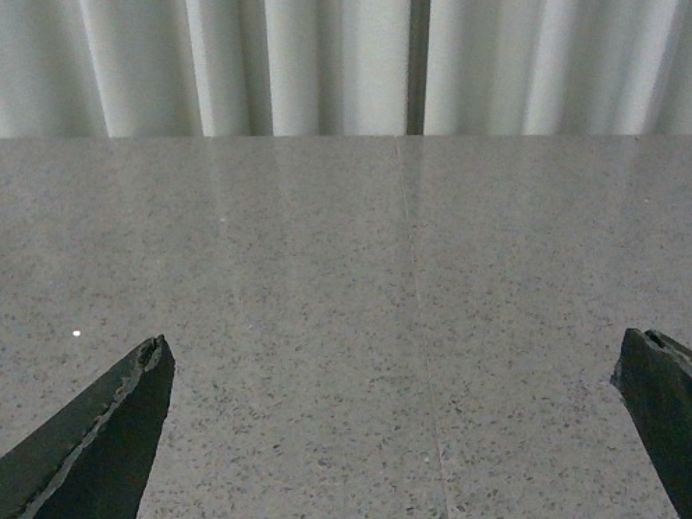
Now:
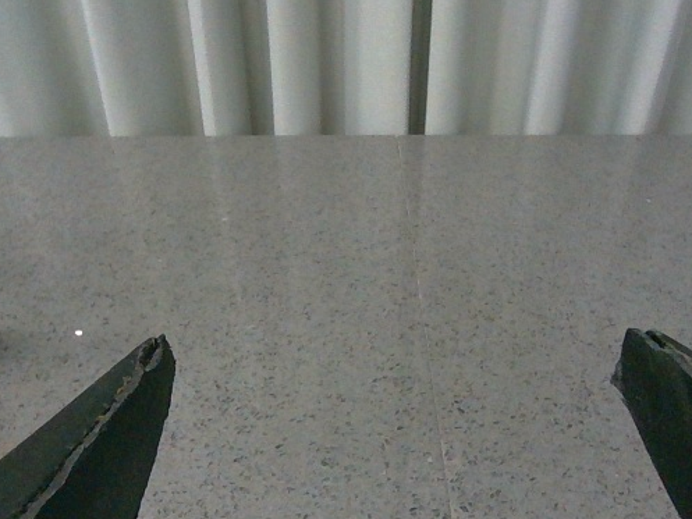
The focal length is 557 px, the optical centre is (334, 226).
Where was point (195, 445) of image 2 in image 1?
[193, 446]
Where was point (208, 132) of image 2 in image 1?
[206, 133]
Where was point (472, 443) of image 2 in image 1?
[469, 442]
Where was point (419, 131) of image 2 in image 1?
[418, 131]
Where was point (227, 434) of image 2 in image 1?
[225, 435]
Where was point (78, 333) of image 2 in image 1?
[76, 333]
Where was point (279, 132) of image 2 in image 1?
[277, 133]
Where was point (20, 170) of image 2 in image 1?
[18, 171]
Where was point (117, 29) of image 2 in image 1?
[116, 31]
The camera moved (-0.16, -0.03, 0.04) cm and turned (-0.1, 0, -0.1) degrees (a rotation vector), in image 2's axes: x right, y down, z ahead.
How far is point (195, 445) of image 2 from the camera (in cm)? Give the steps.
Match in image 1: (193, 446)
Lens distortion: small
With the camera's turn undone = (193, 446) rotated by (0.1, 0, 0.1) degrees = (193, 445)
Shift in x = 193 - 195 = -2 px, too small to triangulate
Depth ≈ 28.1 cm
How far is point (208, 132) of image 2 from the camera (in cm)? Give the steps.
Match in image 1: (206, 133)
Lens distortion: small
With the camera's turn undone = (206, 133) rotated by (0.1, 0, 0.1) degrees = (206, 132)
Shift in x = 206 - 208 = -2 px, too small to triangulate
Depth ≈ 67.5 cm
